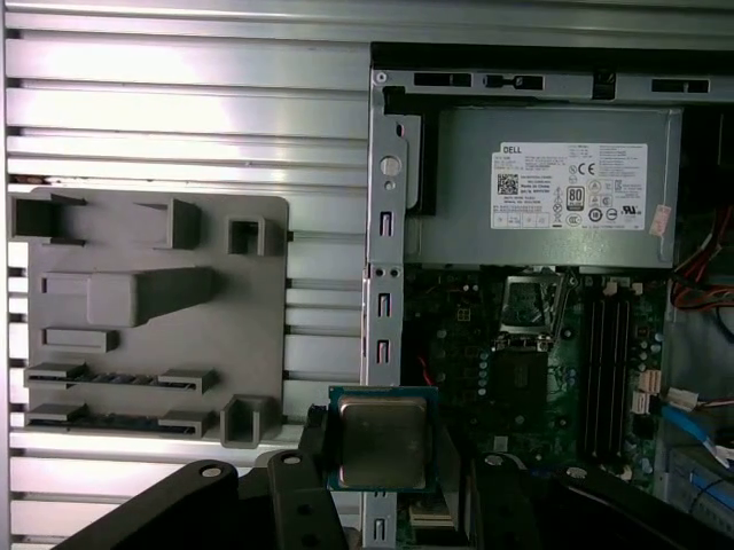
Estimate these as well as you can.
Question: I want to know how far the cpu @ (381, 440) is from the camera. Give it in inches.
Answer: approx. 6.1 in

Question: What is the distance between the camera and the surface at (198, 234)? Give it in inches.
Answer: approx. 14.9 in

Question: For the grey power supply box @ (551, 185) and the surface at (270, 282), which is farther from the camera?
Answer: the surface at (270, 282)

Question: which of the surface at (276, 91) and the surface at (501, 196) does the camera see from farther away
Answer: the surface at (276, 91)

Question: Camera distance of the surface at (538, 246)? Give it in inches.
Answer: approx. 8.9 in

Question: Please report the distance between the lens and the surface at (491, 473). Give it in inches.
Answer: approx. 4.1 in

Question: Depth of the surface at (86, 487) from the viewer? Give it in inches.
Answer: approx. 15.8 in

